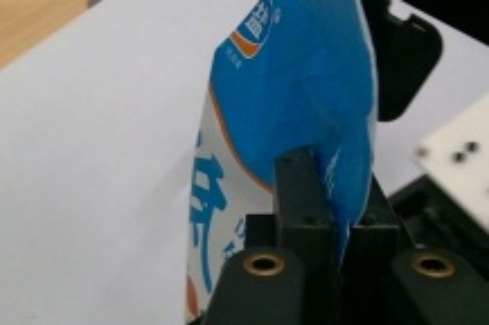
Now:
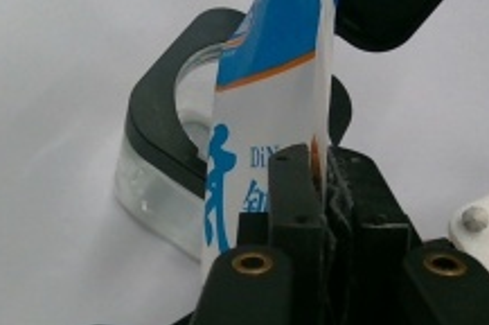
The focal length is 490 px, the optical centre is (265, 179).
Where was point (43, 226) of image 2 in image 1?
[185, 236]
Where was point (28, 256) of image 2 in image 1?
[177, 253]
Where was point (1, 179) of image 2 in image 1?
[160, 208]
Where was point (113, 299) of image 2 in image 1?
hidden
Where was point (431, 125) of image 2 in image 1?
hidden
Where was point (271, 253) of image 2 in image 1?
on the gripper
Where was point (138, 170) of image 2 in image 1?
[248, 192]
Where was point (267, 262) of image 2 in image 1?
on the gripper
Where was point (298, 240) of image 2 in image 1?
on the gripper
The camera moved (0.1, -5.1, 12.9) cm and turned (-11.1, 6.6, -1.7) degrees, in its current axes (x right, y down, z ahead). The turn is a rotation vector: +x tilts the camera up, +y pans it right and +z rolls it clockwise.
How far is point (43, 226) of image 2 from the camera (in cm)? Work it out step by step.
Match in image 1: (185, 236)
Lens distortion: small
Without the rotation = (185, 236) rotated by (11.1, -6.6, 1.7) degrees = (126, 138)
Shift in y = 138 - 226 = -88 px
Pixels from centre = 138 - 179 = -41 px
Depth = (focal length * move down - pixels from centre * move ahead) / shift = (490 * (-5.1) - (-41) * 12.9) / (-88) = (-2499 - (-528.9)) / (-88) = -1970.1 / (-88) = 22.4 cm
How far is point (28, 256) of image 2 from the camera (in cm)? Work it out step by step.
Match in image 1: (177, 253)
Lens distortion: small
Without the rotation = (177, 253) rotated by (11.1, -6.6, 1.7) degrees = (117, 155)
Shift in y = 155 - 256 = -101 px
Pixels from centre = 155 - 179 = -24 px
Depth = (focal length * move down - pixels from centre * move ahead) / shift = (490 * (-5.1) - (-24) * 12.9) / (-101) = (-2499 - (-309.6)) / (-101) = -2189.4 / (-101) = 21.7 cm
